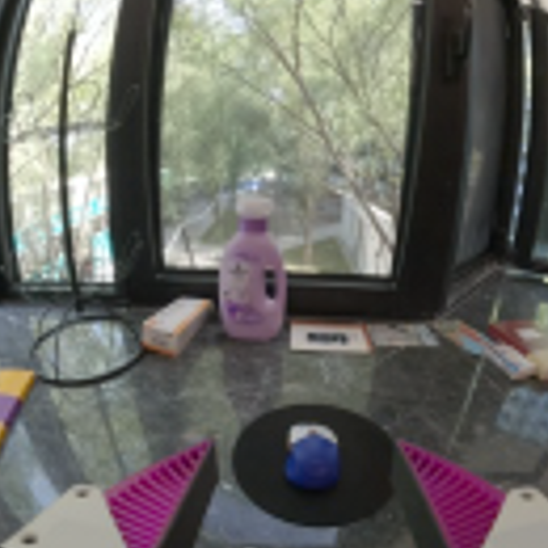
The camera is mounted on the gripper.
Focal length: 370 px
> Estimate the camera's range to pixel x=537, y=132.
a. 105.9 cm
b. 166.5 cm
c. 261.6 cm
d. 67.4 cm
a.
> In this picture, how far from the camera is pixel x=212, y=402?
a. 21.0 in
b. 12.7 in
a.
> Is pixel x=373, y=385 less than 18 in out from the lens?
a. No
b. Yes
a.
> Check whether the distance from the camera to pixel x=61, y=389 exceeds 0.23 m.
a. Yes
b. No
a.
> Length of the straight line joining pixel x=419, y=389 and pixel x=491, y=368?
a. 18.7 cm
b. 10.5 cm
a.
